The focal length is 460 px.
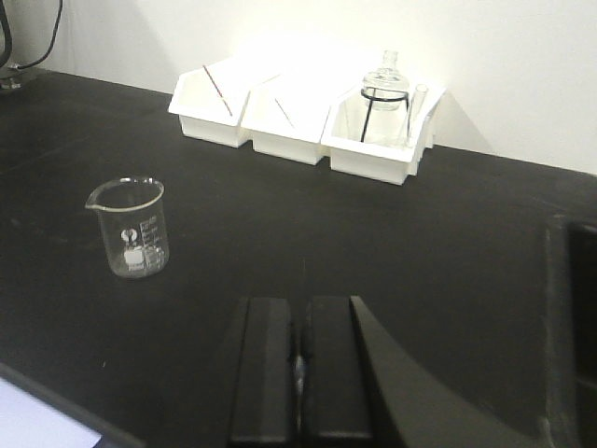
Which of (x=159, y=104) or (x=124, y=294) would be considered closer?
(x=124, y=294)

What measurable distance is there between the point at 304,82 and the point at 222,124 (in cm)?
21.6

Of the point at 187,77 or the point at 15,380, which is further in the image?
the point at 187,77

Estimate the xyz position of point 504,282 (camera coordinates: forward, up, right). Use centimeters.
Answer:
(54.5, -8.6, 24.1)

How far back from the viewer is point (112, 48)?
44.83 inches

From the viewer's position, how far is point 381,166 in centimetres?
73.9

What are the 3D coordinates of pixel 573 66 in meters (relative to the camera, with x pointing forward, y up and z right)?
(0.743, 0.228, 0.438)

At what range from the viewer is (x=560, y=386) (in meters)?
0.419

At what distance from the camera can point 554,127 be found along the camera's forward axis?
0.797 m

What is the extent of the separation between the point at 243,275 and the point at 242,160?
319 millimetres

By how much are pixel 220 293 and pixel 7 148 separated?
1.875 ft

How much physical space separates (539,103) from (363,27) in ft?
1.102

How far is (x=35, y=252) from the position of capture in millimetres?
567

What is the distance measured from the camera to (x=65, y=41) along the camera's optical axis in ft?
3.903

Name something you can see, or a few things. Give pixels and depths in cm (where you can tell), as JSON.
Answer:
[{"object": "worktop", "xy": [281, 215], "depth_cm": 65.5}, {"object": "beaker", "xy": [131, 229]}]

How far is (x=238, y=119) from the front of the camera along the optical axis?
2.666 ft

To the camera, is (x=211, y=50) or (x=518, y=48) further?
(x=211, y=50)

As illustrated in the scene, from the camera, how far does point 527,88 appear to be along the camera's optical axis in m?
0.787
